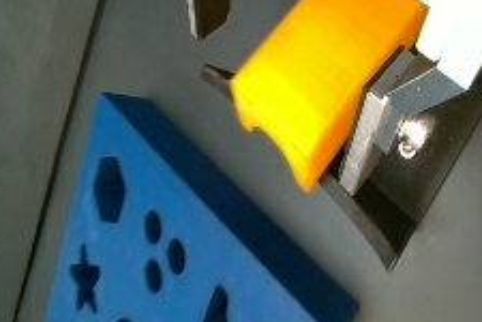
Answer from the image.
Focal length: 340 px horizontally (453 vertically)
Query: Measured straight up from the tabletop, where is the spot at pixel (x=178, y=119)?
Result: 0.0cm
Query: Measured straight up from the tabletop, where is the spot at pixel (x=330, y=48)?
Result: 6.7cm
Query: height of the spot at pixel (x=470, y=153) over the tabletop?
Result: 0.0cm
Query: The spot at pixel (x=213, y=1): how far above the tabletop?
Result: 9.6cm
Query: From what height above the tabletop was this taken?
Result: 21.6cm
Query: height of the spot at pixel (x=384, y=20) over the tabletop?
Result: 5.1cm
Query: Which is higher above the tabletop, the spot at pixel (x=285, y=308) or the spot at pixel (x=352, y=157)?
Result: the spot at pixel (x=352, y=157)
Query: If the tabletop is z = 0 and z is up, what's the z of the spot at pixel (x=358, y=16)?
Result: 5.5cm
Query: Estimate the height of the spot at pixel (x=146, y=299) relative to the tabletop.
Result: 4.9cm
